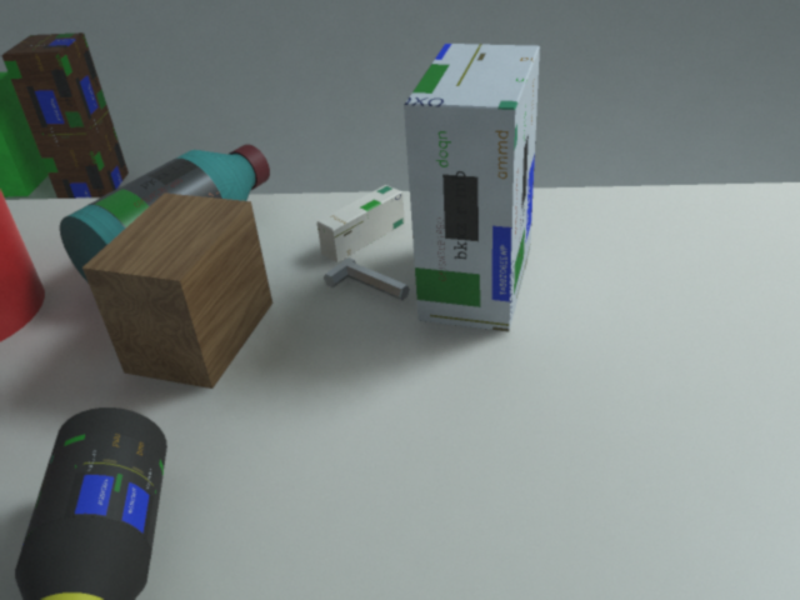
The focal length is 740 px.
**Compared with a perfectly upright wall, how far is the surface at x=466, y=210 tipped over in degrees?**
0

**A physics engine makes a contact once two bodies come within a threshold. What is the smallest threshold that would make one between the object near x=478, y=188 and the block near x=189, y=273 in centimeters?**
9.0

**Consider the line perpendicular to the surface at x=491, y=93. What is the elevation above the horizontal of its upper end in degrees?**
90

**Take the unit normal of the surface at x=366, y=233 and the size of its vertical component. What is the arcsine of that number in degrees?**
0

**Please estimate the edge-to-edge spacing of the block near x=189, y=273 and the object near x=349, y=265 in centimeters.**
3.4

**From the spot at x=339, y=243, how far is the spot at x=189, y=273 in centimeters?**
13.2

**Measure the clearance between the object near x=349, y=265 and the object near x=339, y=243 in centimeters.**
0.8

